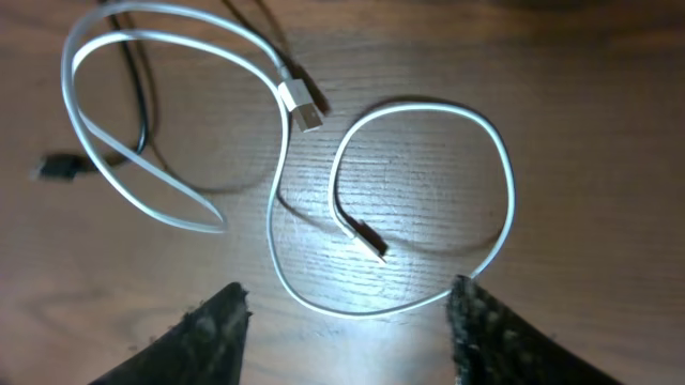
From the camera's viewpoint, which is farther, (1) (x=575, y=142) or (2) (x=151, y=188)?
(2) (x=151, y=188)

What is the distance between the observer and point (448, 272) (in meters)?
0.20

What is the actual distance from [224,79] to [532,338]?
0.583 ft

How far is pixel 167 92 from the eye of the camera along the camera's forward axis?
0.638 feet

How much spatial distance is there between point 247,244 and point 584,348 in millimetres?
213

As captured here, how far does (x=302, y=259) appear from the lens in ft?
0.72

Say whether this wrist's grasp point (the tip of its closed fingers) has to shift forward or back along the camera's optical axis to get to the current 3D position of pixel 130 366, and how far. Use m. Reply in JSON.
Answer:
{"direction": "back", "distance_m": 0.035}

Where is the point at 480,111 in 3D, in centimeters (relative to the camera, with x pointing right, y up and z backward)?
(6.6, 3.7, -16.3)

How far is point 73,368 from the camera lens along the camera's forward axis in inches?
13.35

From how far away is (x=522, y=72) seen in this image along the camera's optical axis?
152 mm

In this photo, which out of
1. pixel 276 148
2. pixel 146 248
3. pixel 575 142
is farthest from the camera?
pixel 146 248

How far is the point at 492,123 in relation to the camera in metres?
0.16

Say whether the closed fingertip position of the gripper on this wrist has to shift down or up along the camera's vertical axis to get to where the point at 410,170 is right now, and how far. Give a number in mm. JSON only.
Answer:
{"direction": "up", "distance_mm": 45}

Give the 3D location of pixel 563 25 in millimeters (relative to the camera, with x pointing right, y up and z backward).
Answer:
(93, 69, -142)

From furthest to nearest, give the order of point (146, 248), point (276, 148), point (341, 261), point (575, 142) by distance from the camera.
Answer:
point (146, 248), point (341, 261), point (276, 148), point (575, 142)

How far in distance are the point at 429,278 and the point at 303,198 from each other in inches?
3.48

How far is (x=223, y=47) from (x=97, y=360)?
32.3 centimetres

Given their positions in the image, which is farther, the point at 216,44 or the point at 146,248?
the point at 146,248

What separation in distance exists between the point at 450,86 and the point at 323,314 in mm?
165

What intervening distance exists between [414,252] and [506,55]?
112mm

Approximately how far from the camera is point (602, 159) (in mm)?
159

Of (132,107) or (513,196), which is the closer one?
(513,196)

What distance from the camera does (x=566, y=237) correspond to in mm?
178

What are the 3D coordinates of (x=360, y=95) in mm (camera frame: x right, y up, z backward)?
(10, 47, -172)

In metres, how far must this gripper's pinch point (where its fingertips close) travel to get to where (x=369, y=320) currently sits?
0.14

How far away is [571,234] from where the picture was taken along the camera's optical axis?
17.7 cm

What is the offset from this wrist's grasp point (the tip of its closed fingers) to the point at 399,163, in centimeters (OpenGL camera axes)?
(3.2, 4.9, -8.7)
